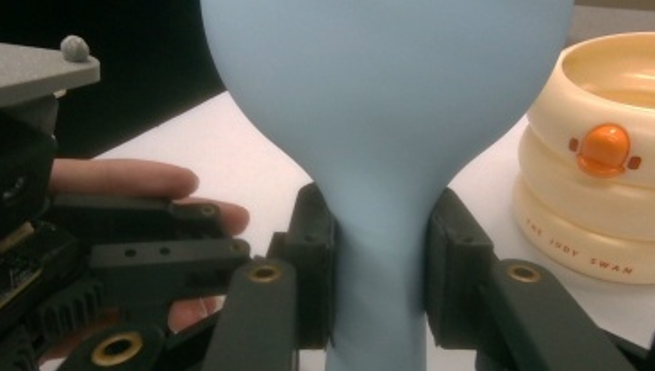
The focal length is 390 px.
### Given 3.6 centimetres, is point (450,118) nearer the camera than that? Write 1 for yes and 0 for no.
0

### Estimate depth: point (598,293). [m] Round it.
It's about 0.20 metres away.

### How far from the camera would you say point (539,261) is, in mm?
The depth is 220 millimetres.

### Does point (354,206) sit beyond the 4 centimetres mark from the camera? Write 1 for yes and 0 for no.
1

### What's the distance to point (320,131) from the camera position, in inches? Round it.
The camera is 3 inches from point (320,131).

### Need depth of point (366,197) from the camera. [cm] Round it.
Maybe 8 centimetres.

